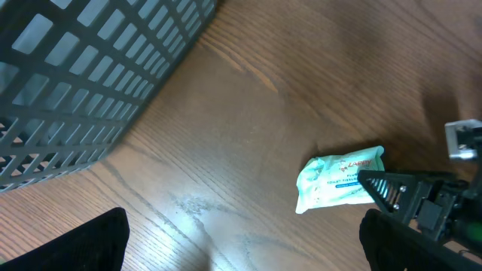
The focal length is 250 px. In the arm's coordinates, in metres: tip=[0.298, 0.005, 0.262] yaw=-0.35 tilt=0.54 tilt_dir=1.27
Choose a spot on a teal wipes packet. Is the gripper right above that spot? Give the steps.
Teal wipes packet: pixel (328, 185)
Spot straight below the gripper: (246, 174)
Gap right in the picture: about 0.114 m
Gap up in the picture: about -0.013 m
Picture right, in the arm's axes = (cos(yaw), sin(yaw)) = (cos(-0.35), sin(-0.35)) = (0.939, -0.343)
Picture up, in the arm's axes = (-sin(yaw), cos(yaw)) = (0.343, 0.939)
Move = gap right * picture right + gap up * picture up = 0.114 * (0.939, -0.343) + (-0.013) * (0.343, 0.939) = (0.103, -0.051) m
Target = tip + move = (0.298, 0.005) + (0.103, -0.051) = (0.401, -0.046) m
Length of the move = sqrt(0.103^2 + (-0.051)^2) = 0.115 m
Lined up (within 0.02 m)? 0.115 >= 0.02, so no
